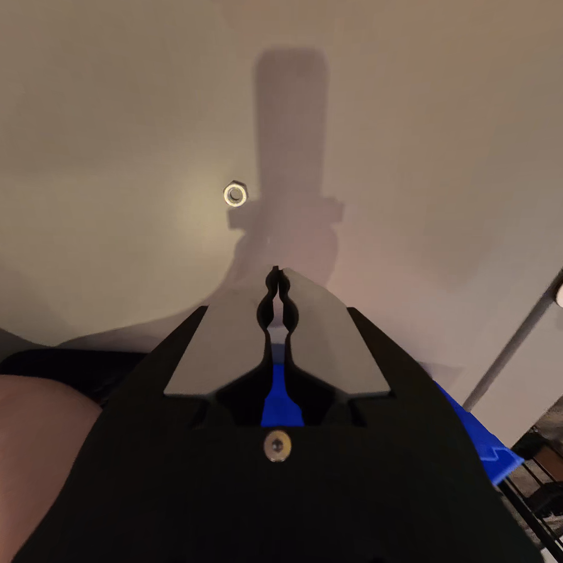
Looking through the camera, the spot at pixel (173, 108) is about 16 centimeters away.
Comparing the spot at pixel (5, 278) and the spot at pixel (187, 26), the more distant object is the spot at pixel (5, 278).
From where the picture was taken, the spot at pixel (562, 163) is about 21 centimeters away.
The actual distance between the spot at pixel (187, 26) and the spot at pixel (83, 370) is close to 28 centimeters.
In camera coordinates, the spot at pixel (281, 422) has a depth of 20 centimeters.
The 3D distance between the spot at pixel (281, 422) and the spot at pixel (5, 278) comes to 26 centimeters.
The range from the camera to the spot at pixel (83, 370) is 22 centimeters.
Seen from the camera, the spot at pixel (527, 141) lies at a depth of 20 centimeters.
